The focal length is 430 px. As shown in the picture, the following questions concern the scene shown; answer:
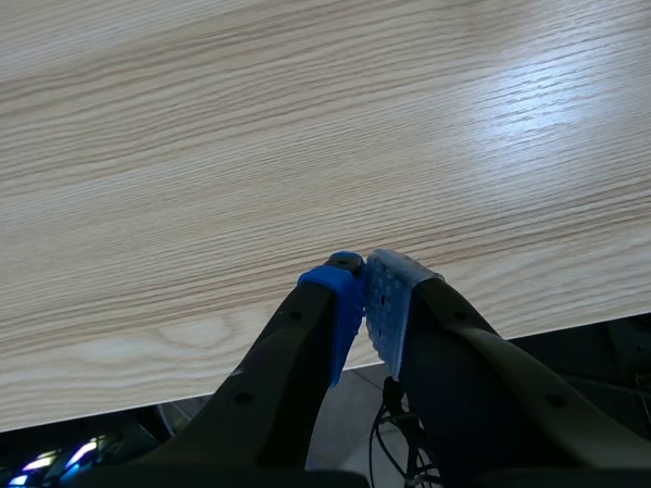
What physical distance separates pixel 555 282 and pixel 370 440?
2.628 ft

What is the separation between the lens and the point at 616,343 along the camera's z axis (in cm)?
36.5

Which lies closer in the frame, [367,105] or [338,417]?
[367,105]

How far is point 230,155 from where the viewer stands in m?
0.219

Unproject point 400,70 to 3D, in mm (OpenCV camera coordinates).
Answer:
(37, -86, 211)

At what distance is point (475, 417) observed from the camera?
7.7 cm

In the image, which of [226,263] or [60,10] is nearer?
[226,263]

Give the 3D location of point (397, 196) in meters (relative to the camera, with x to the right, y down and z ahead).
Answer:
(0.033, -0.022, 0.197)

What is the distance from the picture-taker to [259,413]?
0.064 m

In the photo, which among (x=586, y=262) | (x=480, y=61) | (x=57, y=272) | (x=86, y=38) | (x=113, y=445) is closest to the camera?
(x=586, y=262)

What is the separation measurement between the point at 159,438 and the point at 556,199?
35.08 inches

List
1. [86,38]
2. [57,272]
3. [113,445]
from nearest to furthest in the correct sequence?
[57,272], [86,38], [113,445]

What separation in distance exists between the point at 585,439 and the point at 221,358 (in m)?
0.166

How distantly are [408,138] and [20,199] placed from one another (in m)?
0.214

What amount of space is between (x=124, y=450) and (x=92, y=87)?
82.2 centimetres

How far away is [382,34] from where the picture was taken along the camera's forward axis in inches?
8.55

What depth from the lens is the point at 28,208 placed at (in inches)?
9.31

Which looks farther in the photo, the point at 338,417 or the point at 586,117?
the point at 338,417

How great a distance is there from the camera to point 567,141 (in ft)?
0.615

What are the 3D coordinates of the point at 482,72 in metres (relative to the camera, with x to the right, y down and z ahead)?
(0.074, -0.082, 0.202)

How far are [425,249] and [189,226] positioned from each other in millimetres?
116

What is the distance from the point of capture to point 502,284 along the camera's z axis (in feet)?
0.592

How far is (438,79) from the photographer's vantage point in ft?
0.675
